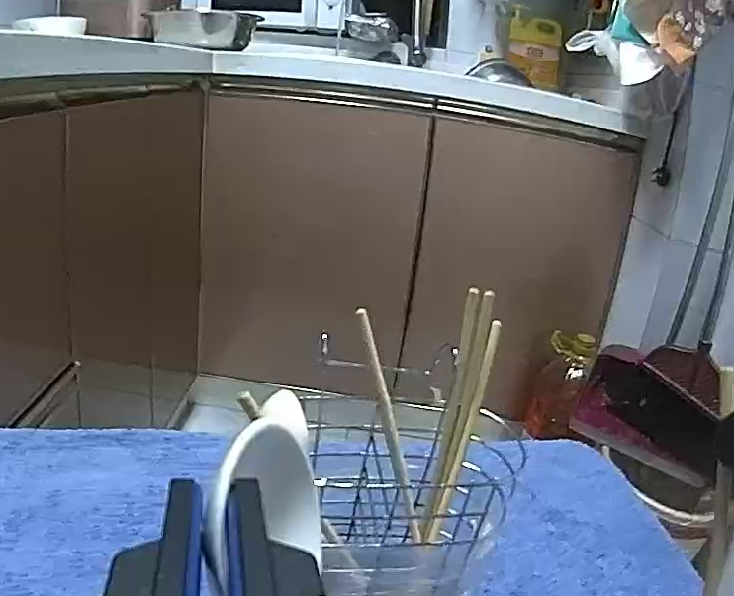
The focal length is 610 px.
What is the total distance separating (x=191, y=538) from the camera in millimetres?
91

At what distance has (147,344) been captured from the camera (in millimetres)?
956

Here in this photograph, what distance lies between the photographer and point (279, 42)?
1.573 metres

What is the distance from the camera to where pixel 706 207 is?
3.213 feet

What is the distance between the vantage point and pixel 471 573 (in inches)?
12.56

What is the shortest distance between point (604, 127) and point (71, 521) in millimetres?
1146

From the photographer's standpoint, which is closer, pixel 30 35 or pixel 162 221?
pixel 30 35

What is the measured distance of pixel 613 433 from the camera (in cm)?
97.6

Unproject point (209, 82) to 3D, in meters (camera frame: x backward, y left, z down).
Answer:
(-1.121, 0.293, -0.430)

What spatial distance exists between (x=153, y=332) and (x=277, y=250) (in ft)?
1.160

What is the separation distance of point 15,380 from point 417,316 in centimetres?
88.8

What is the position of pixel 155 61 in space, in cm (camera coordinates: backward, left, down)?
(-79.7, 28.9, -34.9)

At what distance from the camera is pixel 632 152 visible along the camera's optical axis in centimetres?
116.2

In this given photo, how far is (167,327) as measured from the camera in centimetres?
106.9

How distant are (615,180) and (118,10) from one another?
1.196 meters

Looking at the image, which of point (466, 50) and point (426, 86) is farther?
point (466, 50)

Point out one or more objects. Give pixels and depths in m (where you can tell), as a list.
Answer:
- white ceramic spoon (272,491)
- wire utensil holder (408,532)
- blue towel (66,561): 0.337 m
